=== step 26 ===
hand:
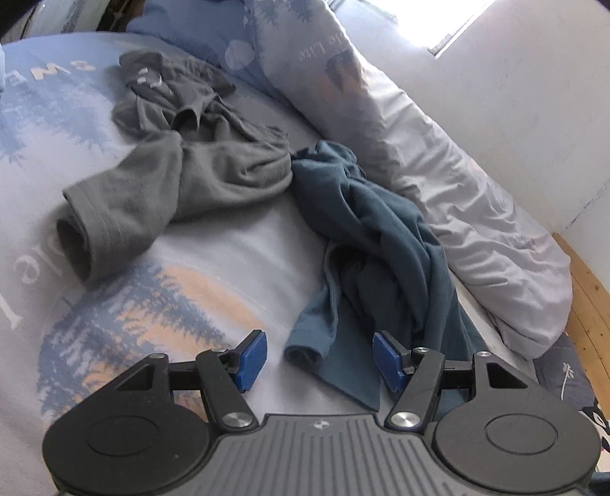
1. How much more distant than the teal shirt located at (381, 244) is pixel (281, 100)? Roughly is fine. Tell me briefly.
Just about 357 mm.
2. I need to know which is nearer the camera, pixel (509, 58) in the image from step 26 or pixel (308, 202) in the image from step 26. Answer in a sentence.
Pixel (308, 202) in the image from step 26 is in front.
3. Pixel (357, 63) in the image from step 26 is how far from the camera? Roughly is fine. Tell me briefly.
472 mm from the camera.
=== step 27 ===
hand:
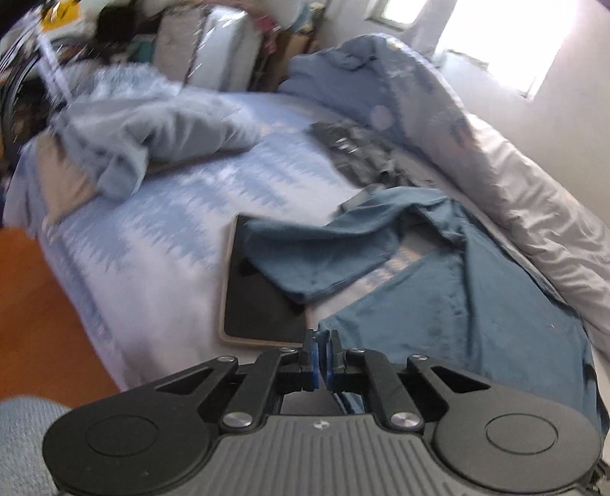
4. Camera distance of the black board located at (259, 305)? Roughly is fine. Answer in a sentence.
The depth is 242 mm.
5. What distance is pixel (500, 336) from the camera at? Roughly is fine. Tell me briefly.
Roughly 336 mm from the viewpoint.
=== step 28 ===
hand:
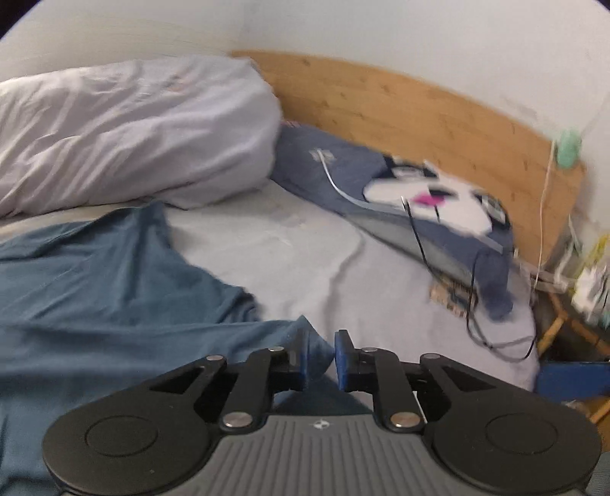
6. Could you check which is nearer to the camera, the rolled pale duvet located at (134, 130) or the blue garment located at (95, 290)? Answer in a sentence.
The blue garment is closer.
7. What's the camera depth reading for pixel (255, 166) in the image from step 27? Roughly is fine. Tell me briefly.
Roughly 422 mm.
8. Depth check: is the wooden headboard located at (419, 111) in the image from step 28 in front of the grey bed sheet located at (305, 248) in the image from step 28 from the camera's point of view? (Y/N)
N
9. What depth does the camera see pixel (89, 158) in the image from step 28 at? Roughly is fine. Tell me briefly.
Roughly 318 mm from the viewpoint.
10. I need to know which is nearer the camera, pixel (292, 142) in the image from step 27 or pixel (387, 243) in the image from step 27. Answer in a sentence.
The closer one is pixel (387, 243) in the image from step 27.
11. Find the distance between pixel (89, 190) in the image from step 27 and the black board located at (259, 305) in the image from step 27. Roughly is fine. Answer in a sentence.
The distance is about 258 mm.
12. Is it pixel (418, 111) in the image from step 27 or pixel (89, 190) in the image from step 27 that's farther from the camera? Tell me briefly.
pixel (418, 111) in the image from step 27
